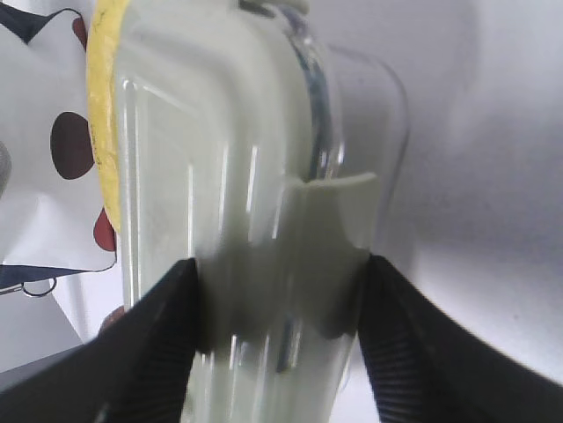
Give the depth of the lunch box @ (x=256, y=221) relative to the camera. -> approximately 9.7 centimetres
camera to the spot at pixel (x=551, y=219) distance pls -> approximately 10.5 centimetres
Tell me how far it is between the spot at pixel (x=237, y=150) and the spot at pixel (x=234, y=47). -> approximately 2.4 centimetres
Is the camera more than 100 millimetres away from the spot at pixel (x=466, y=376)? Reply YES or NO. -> NO
